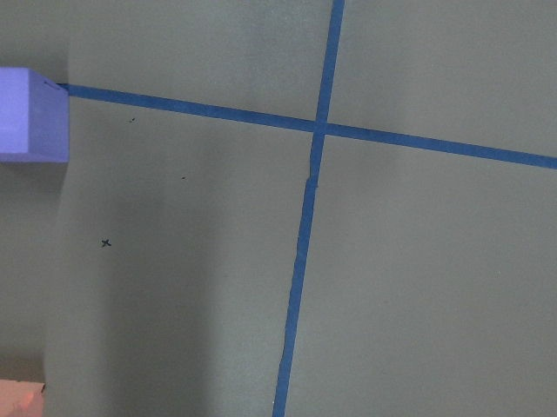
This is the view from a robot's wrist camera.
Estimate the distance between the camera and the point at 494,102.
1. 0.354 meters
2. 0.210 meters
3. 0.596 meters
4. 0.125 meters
1. 0.354 meters
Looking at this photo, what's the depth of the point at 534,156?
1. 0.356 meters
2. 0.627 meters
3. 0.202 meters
1. 0.356 meters
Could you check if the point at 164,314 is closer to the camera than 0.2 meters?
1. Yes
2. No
2. No
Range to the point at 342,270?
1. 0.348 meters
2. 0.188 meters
1. 0.348 meters
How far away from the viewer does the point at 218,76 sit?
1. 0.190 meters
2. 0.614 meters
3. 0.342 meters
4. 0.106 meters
3. 0.342 meters
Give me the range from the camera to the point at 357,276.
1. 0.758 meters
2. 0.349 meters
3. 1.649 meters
2. 0.349 meters
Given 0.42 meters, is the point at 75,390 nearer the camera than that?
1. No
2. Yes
2. Yes
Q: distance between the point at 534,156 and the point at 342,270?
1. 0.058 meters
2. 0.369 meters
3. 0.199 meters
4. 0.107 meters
3. 0.199 meters
